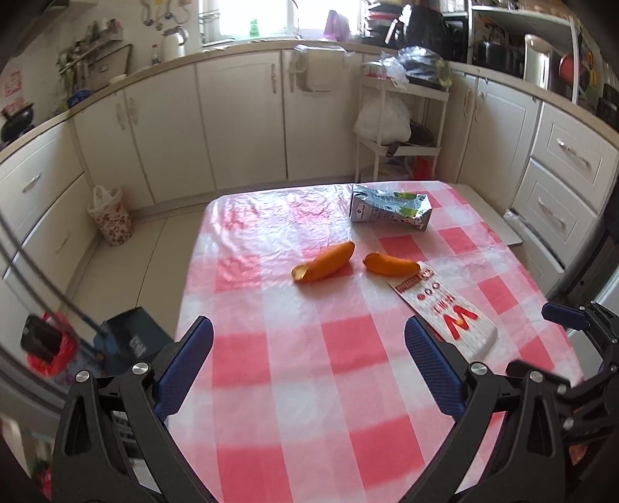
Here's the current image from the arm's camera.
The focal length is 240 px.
What depth would a depth sensor at the camera report for pixel 487,303? Tell me briefly.
About 24 cm from the camera.
Find the depth of pixel 476,306. Tell me briefly.
Close to 24 cm.
Say the depth of pixel 258,294. Tell me briefly.
The camera is 26 cm from pixel 258,294.
Please report the distance between the lens and pixel 201,339. Tell me briefly.
Around 10 cm.
Pixel 330,139 and pixel 258,389: which is further from the camera? Tell me briefly.
Pixel 330,139 is the farther one.
How far apart are pixel 258,389 and pixel 175,105 in real space, point to point? Tell me briefly.
Somewhere around 112 cm.
Between pixel 330,139 and pixel 476,306, how far is it? Tell me briefly.
About 101 cm.
